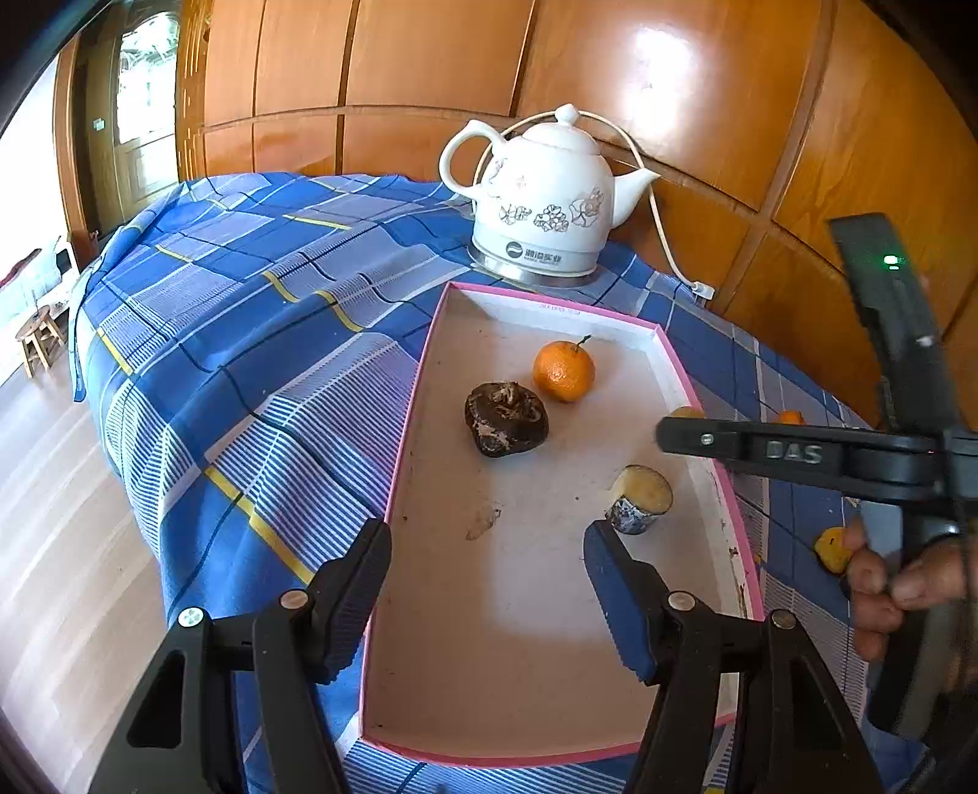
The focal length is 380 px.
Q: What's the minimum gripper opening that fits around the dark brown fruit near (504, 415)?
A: About 0.045 m
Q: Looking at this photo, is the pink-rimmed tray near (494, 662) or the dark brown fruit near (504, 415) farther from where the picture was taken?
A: The dark brown fruit
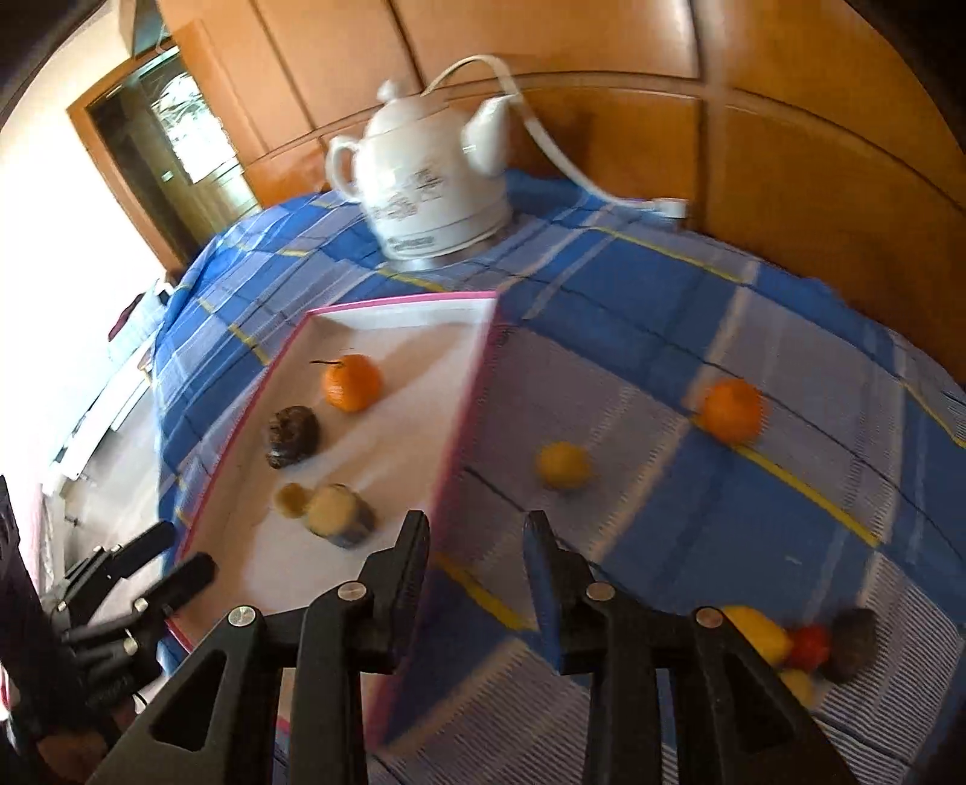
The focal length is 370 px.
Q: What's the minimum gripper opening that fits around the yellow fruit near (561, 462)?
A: About 0.028 m
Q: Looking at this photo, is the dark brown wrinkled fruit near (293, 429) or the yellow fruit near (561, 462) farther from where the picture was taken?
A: The dark brown wrinkled fruit
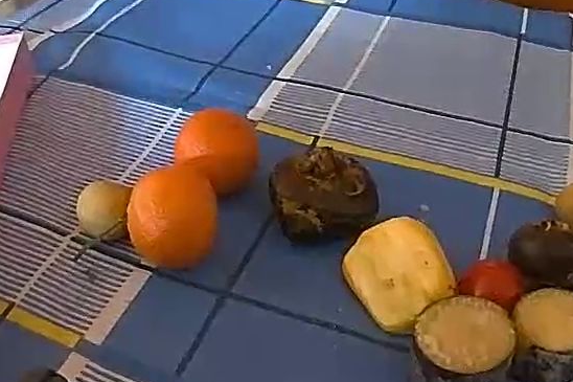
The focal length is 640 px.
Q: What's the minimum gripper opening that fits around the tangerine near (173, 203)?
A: About 0.036 m
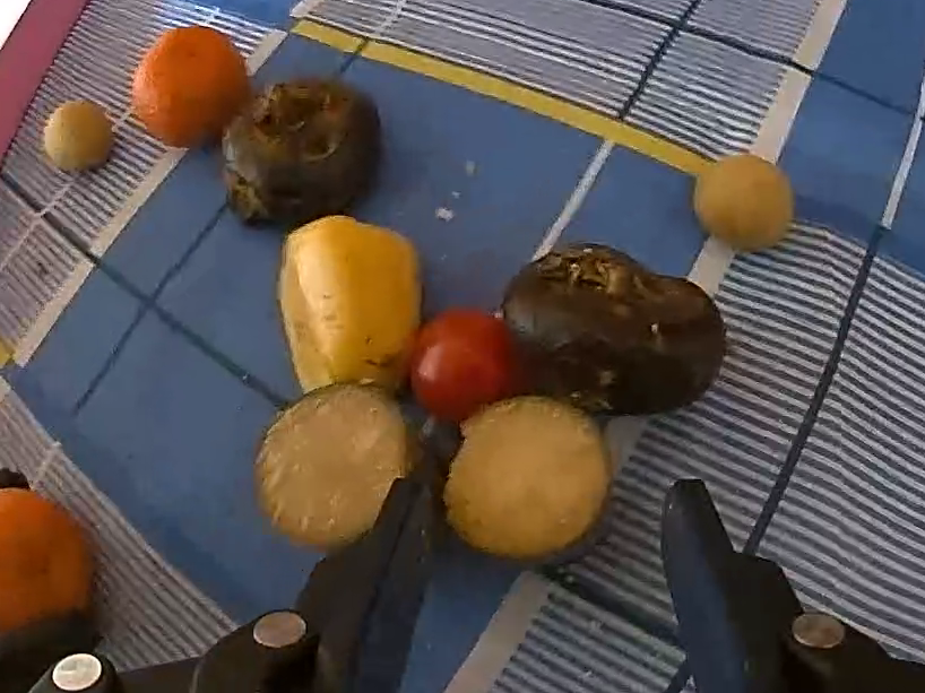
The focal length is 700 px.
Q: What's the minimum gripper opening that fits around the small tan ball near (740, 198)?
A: About 0.024 m
